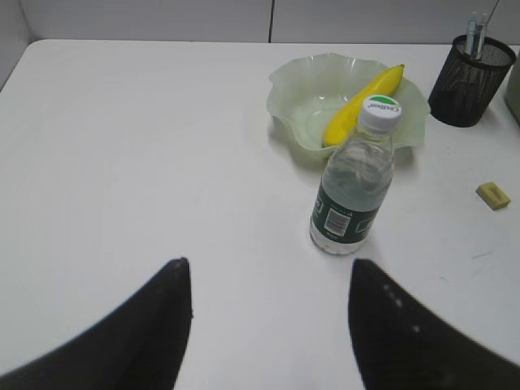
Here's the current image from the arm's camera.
Query: Would the bottle at pixel column 356, row 178 fit inside a box that only just holds the yellow eraser at pixel column 488, row 191?
Result: no
Query: When the yellow eraser at pixel column 488, row 191 is pulled away from the bottle at pixel column 356, row 178, which side of the yellow eraser at pixel column 488, row 191 goes first, right or left?
Result: right
Query: Does the bottle at pixel column 356, row 178 need a smaller clear spot on the shelf than the yellow eraser at pixel column 488, row 191 before the robot sets it down?
Result: no
Query: Of the two sideways gaps around the bottle at pixel column 356, row 178, is the gap to the left border the larger one?
Result: yes
